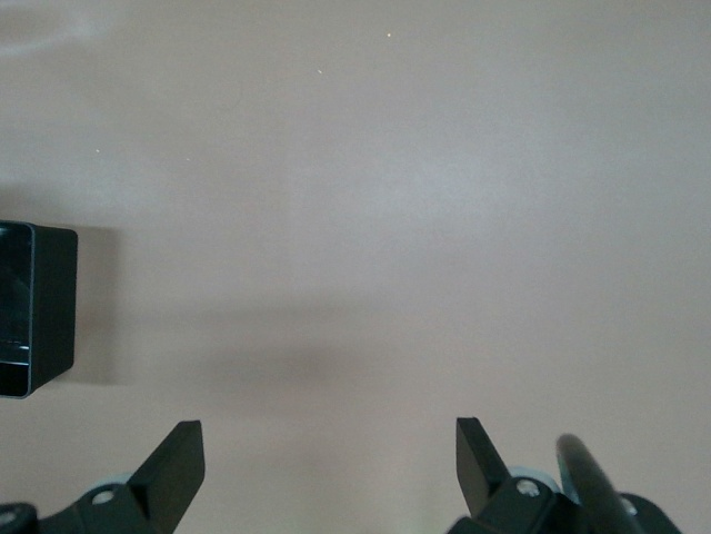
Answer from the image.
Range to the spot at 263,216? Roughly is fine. 26 in
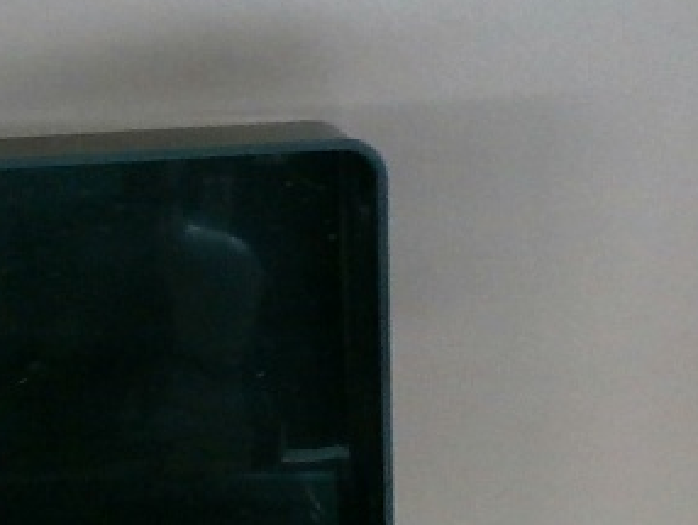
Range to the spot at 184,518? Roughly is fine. 18 in
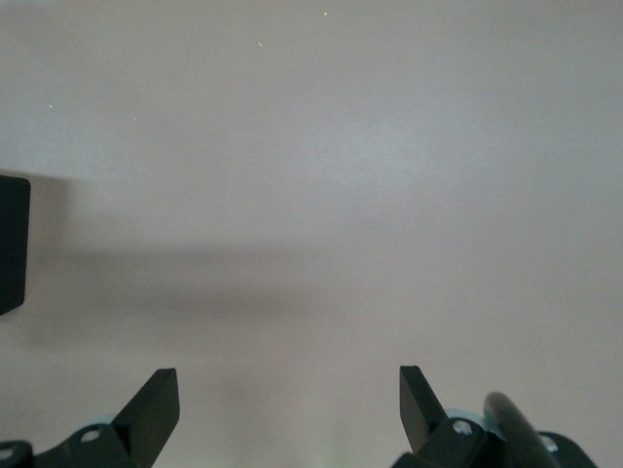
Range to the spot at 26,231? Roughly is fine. 25 in
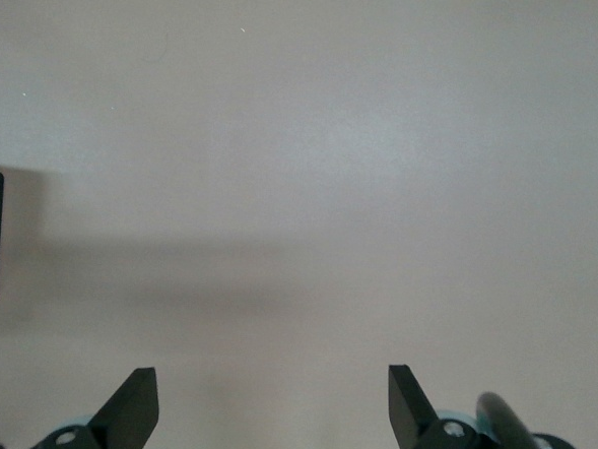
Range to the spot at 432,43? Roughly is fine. 24 in
